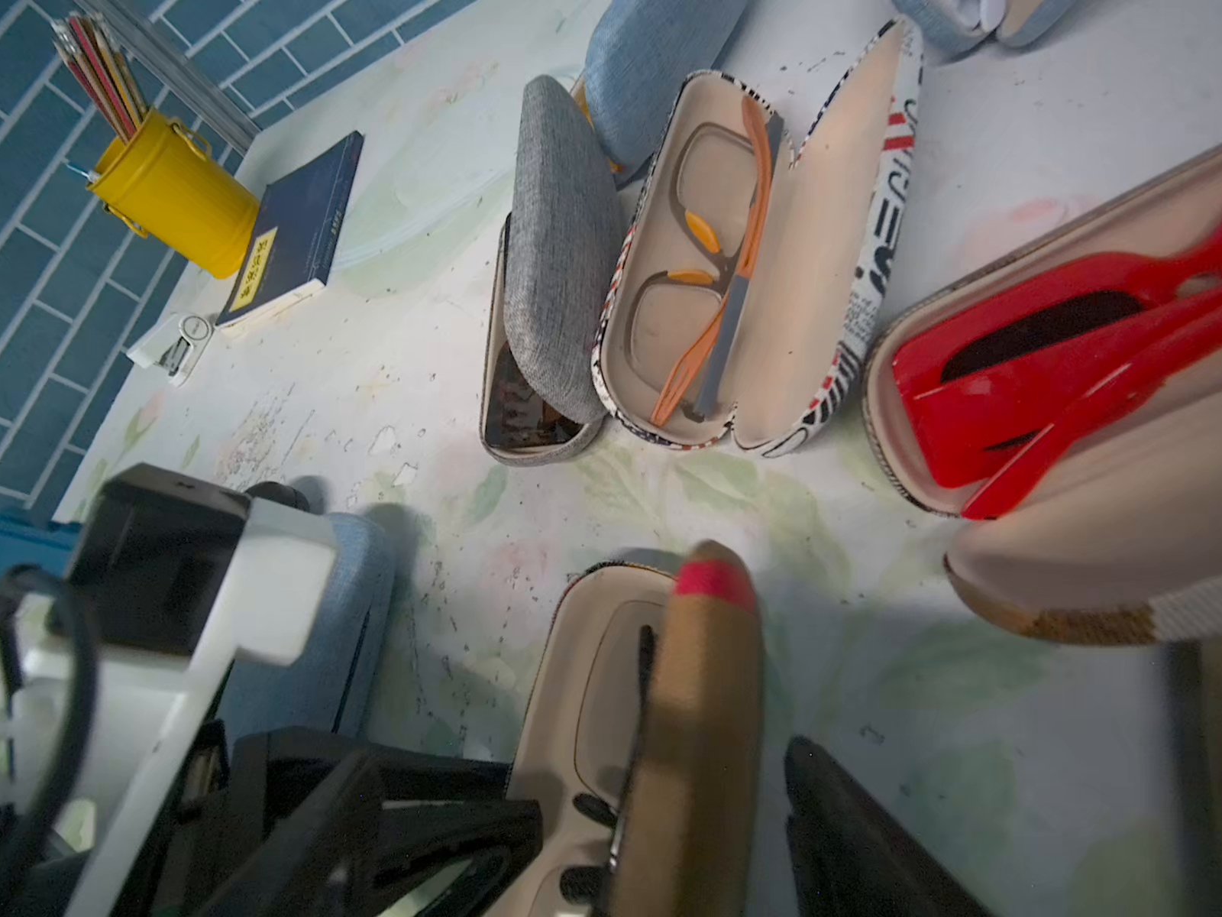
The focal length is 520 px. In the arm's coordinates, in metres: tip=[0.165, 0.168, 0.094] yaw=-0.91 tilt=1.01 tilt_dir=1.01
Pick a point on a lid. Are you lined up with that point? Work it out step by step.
Lid: at (841, 189)
Where the gripper would land if lowered straight down: (714, 762)
Offset right in the image: about 0.074 m
Offset up in the image: about 0.175 m
Image right, in the arm's axes = (cos(yaw), sin(yaw)) = (cos(-0.91), sin(-0.91)) = (0.614, -0.790)
Image up, in the arm's axes = (-sin(yaw), cos(yaw)) = (0.790, 0.614)
Move = offset right * image right + offset up * image up = 0.074 * (0.614, -0.790) + 0.175 * (0.790, 0.614) = (0.184, 0.049) m
New position = tip + move = (0.165, 0.168) + (0.184, 0.049) = (0.349, 0.217) m
Length of the move = sqrt(0.184^2 + 0.049^2) = 0.190 m
Lined up (within 0.02 m)? 0.190 >= 0.02, so no
